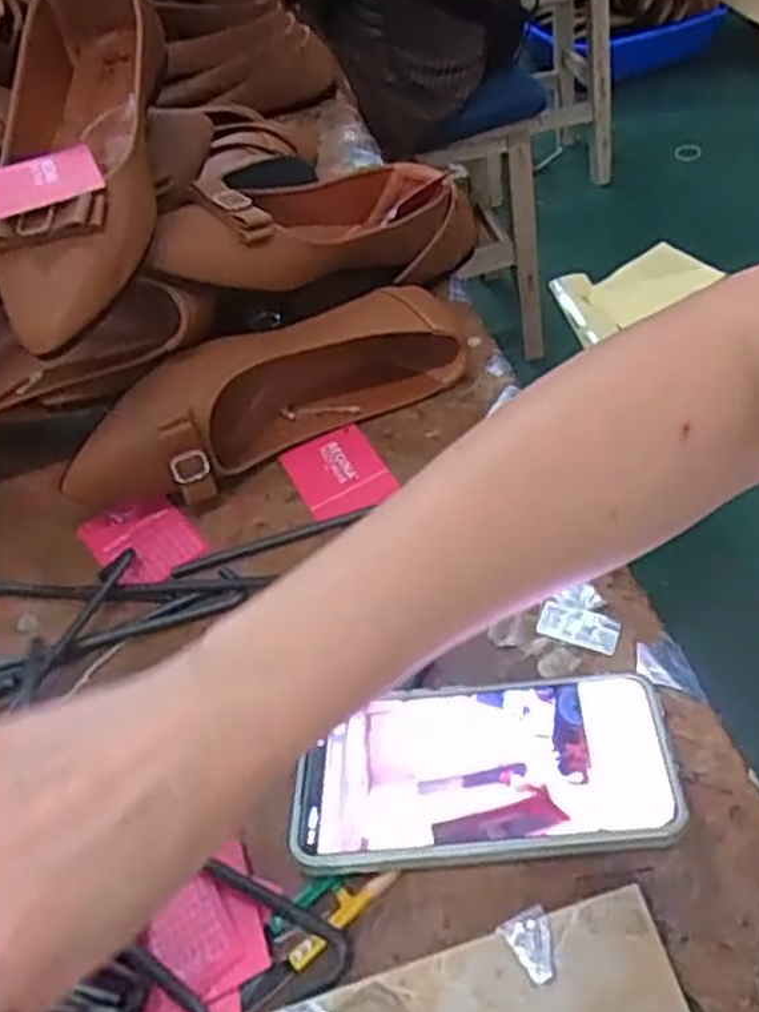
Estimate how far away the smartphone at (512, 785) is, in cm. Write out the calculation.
Edge pixels: (293, 790), (674, 758)
Real span across the line of sight ≈ 17.0 cm
Apparent span = √((674 - 293)² + (790 - 758)²) = 382 px
Focal length ≈ 860 px
Depth = focal length × real span / apparent span = 860 × 17.0 / 382 = 38.3 cm
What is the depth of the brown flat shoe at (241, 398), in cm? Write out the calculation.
Edge pixels: (61, 491), (456, 306)
Real span across the line of sight ≈ 27.6 cm
Apparent span = √((456 - 61)² + (491 - 306)²) = 436 px
Depth = focal length × real span / apparent span = 860 × 27.6 / 436 = 54.4 cm
